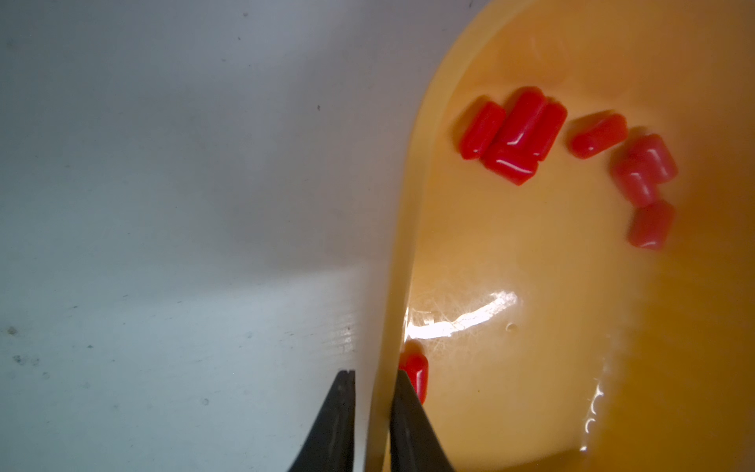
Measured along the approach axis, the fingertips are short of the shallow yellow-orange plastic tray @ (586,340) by 4.5cm.
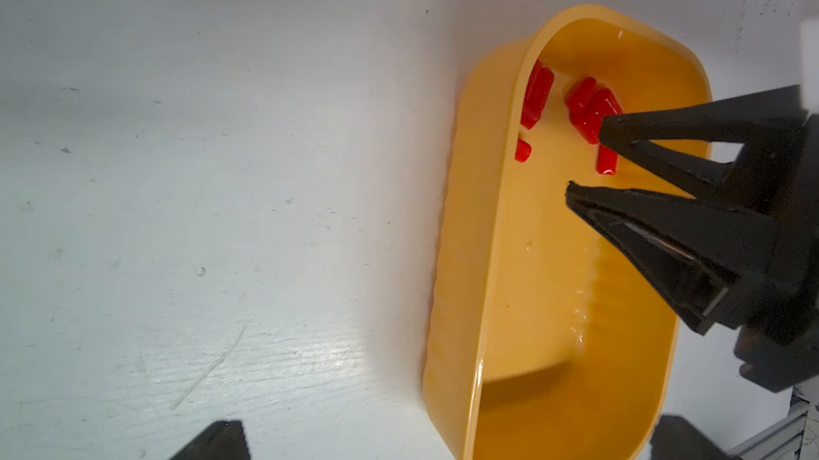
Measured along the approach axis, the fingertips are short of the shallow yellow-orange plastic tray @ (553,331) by 16.8cm.
